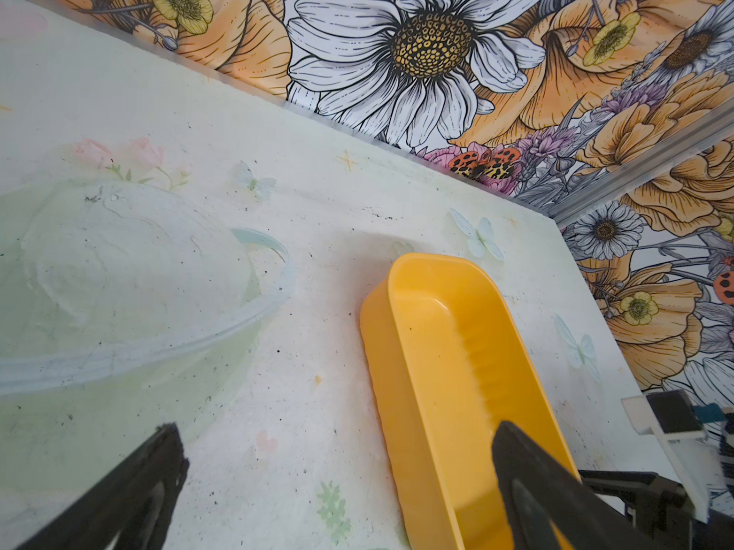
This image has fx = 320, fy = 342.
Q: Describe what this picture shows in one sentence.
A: A robot's or hand-held gripper's dark fingers are over a scuffed white tabletop holding a yellow-orange bin and a clear, pale green-tinted container, with floral-patterned panels behind.
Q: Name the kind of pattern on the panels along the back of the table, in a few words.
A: Large illustrated flowers
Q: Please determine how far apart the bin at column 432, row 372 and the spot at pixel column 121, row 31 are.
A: 19.0 in
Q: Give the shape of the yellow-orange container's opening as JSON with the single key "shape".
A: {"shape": "rounded rectangle"}
